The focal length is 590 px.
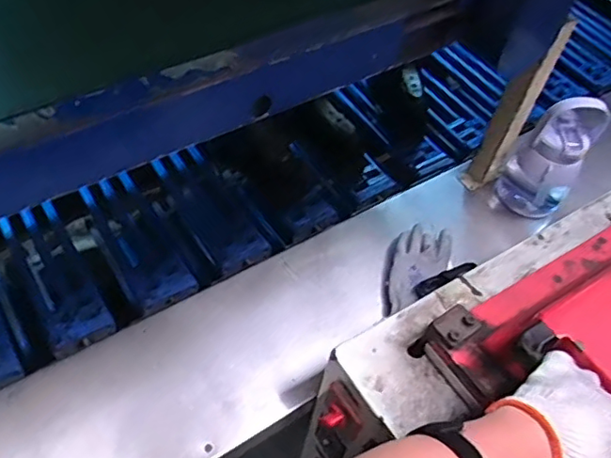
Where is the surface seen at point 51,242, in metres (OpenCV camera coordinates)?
(-0.444, 0.023, 1.025)

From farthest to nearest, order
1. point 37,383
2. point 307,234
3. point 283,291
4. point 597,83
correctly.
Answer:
point 597,83 > point 307,234 > point 283,291 > point 37,383

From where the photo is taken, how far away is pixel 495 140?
1088 millimetres

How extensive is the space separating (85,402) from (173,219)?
0.572 metres

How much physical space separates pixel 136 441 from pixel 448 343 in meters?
0.424

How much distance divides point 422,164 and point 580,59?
2.293 feet

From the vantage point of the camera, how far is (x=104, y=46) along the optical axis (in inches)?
36.86

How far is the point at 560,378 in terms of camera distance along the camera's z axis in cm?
54.0

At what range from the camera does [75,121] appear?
1.740 ft

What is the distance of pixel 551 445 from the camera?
45.8 centimetres

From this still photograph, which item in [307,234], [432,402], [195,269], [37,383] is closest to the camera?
[432,402]

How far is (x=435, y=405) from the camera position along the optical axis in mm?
683

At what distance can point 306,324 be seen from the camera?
36.19 inches

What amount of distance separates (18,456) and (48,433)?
4.2cm

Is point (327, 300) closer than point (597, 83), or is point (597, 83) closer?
point (327, 300)

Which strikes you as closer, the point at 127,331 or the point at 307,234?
the point at 127,331

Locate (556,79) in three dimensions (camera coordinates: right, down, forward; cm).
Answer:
(59.9, -35.8, 143.8)

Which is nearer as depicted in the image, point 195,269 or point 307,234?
point 307,234

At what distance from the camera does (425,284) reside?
0.941 m

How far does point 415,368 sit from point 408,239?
1.079ft

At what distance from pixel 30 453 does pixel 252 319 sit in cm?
34.1

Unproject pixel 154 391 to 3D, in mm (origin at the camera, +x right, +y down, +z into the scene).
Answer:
(-209, 225, 821)

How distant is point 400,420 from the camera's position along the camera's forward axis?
0.667 meters
